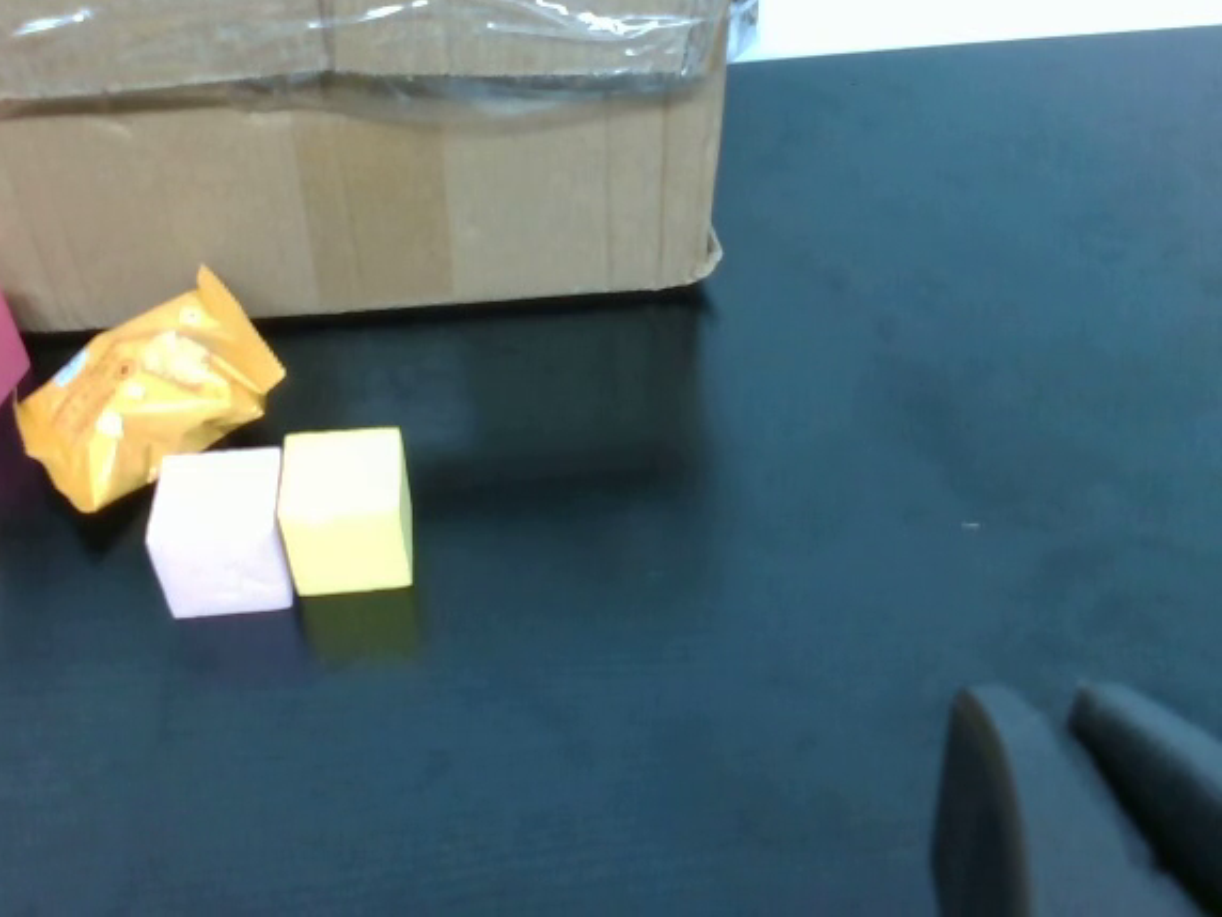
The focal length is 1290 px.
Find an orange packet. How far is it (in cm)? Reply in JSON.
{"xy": [144, 390], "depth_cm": 42.9}
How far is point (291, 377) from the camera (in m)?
0.475
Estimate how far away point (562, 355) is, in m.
0.479
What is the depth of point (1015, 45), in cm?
64.8
